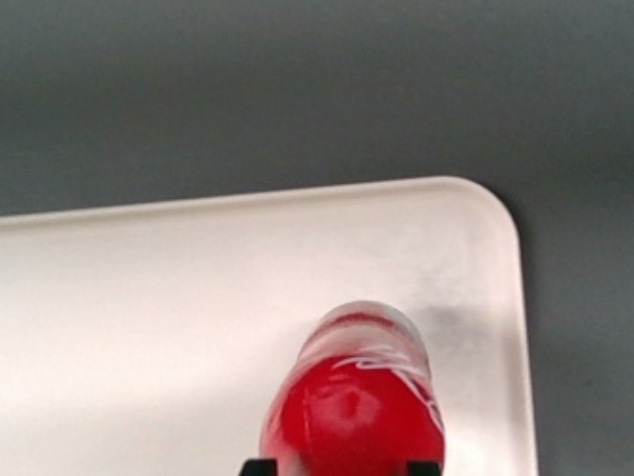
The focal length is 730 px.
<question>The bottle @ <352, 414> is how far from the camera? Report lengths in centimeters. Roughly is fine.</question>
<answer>16 cm.</answer>
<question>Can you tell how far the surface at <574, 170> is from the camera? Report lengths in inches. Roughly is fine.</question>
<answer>I'd say 13 in.</answer>
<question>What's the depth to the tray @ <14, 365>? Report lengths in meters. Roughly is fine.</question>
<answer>0.38 m from the camera.</answer>
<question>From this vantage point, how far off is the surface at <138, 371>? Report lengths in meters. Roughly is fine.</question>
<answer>Its depth is about 0.37 m.</answer>
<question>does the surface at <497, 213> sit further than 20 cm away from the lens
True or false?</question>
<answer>true</answer>
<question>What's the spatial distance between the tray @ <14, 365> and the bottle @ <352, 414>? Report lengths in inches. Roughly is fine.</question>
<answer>That's roughly 11 in.</answer>
